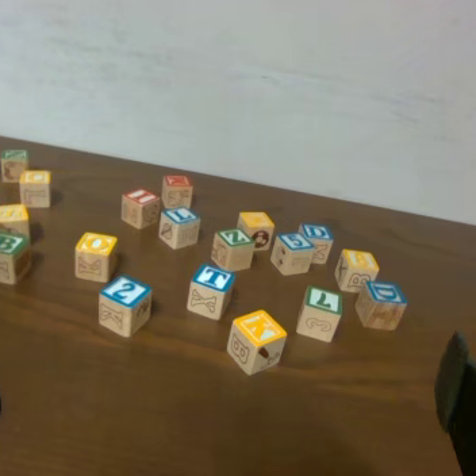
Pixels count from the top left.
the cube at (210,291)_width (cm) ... 3.2
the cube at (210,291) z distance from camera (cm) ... 35.0
